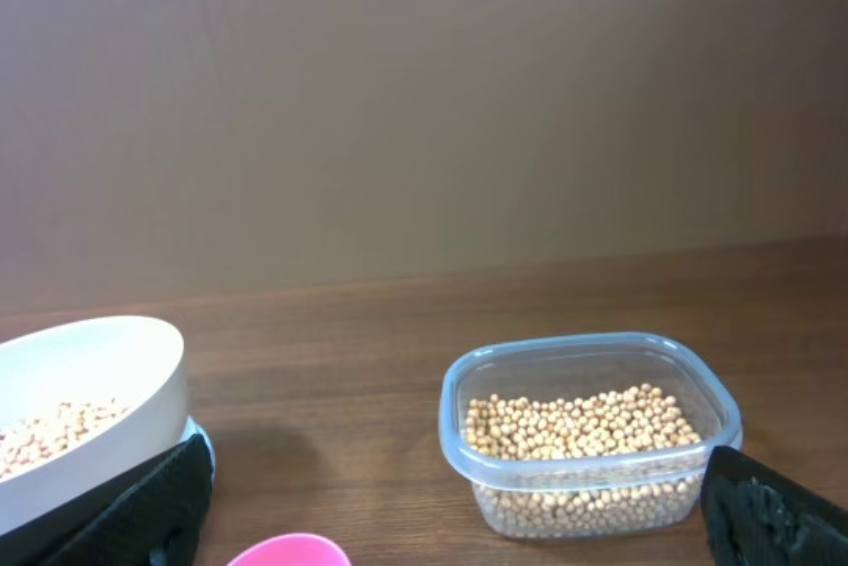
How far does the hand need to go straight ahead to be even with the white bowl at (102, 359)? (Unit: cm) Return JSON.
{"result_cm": 23.7}
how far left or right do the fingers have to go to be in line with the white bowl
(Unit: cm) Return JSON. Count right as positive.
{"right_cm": -26.0}
